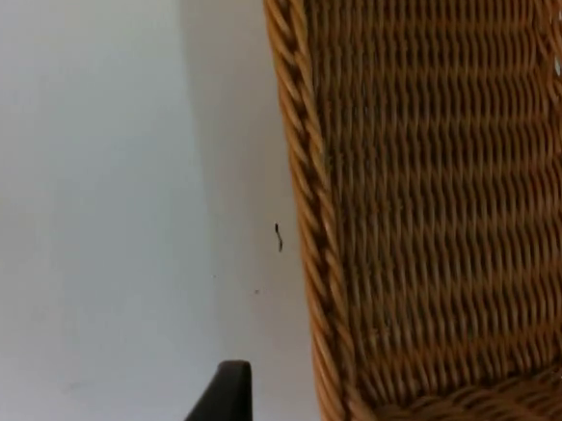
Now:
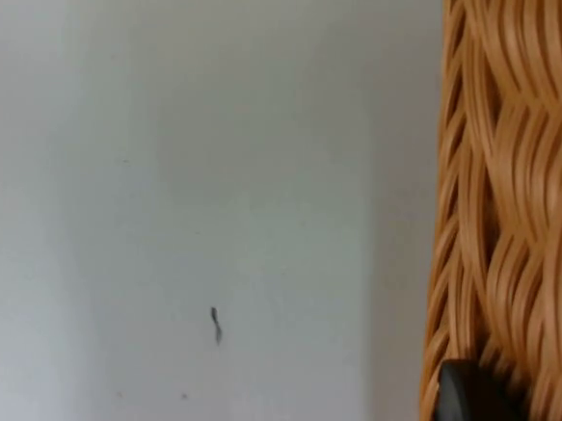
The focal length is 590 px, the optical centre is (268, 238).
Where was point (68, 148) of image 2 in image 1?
[188, 99]
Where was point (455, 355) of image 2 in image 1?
moved
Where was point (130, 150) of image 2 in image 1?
[225, 103]
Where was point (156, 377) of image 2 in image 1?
[241, 265]
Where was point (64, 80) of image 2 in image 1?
[187, 58]
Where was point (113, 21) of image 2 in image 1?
[217, 26]
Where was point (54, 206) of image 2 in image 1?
[177, 134]
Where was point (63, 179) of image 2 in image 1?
[183, 117]
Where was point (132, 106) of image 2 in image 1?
[227, 76]
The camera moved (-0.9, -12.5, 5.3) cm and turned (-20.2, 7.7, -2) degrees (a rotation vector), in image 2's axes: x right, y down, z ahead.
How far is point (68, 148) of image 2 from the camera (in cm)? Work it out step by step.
In image 1: (188, 99)
Lens distortion: small
Without the rotation = (188, 99) rotated by (20.2, -7.7, 2) degrees = (93, -166)
Disparity in y = -166 - 148 = -314 px
Pixels from centre = -166 - 238 = -404 px
Depth = (focal length × move down - pixels from centre × move ahead) / disparity = (590 × (-12.5) - (-404) × 5.3) / (-314) = (-7375 - (-2141.2)) / (-314) = -5233.8 / (-314) = 16.7 cm
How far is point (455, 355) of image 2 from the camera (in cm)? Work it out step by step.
In image 1: it moved, so can't triangulate
Depth by eye ≈ 13.8 cm
